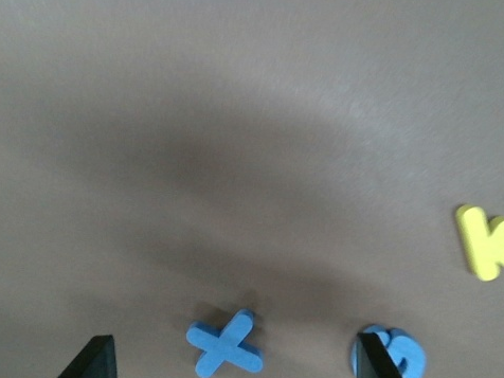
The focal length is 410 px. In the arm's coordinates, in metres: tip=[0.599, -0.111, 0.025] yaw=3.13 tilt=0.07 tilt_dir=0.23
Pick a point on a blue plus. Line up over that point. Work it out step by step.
Blue plus: pixel (222, 345)
Where the gripper would land: (242, 318)
Offset right in the picture: about -0.009 m
Offset up in the picture: about -0.013 m
Picture right, in the arm's axes = (cos(yaw), sin(yaw)) = (cos(3.13), sin(3.13)) = (-1.000, 0.012)
Picture up, in the arm's axes = (-sin(yaw), cos(yaw)) = (-0.012, -1.000)
Move = offset right * picture right + offset up * picture up = -0.009 * (-1.000, 0.012) + (-0.013) * (-0.012, -1.000) = (0.009, 0.013) m
New position = tip + move = (0.599, -0.111) + (0.009, 0.013) = (0.608, -0.098) m
Length of the move = sqrt(0.009^2 + 0.013^2) = 0.016 m
Lined up already (within 0.02 m)? 0.016 < 0.02, so yes
